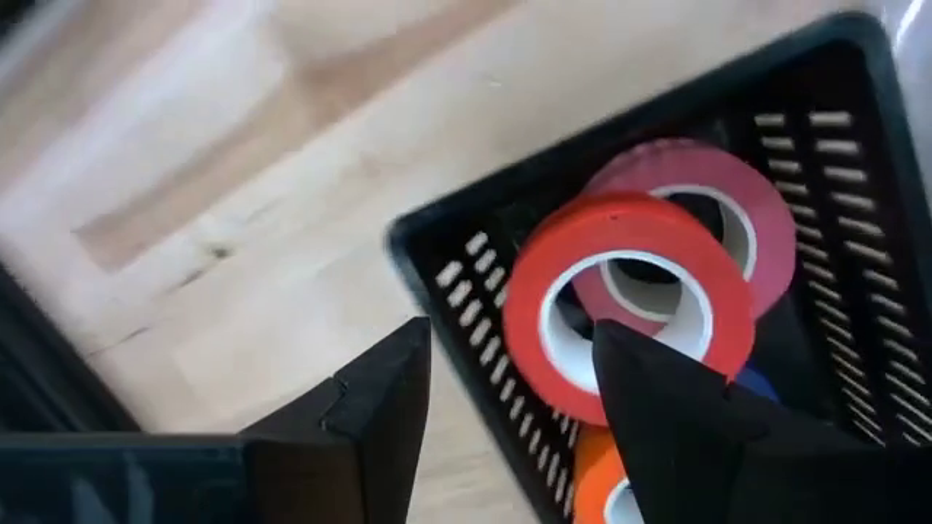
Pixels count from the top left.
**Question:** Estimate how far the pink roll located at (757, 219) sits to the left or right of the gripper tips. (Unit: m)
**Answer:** Roughly 0.067 metres to the right for the pink roll located at (757, 219).

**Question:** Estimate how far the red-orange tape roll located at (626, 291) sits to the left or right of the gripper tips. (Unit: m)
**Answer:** Roughly 0.037 metres to the right for the red-orange tape roll located at (626, 291).

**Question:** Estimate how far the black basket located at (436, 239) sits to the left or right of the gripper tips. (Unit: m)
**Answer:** Roughly 0.019 metres to the left for the black basket located at (436, 239).

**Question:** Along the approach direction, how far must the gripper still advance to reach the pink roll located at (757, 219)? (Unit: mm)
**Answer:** Something like 25 millimetres.

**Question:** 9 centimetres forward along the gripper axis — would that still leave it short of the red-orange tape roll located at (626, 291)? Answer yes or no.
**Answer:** No

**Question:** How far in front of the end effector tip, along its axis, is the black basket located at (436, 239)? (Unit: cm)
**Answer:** That'd be 2.4 centimetres.

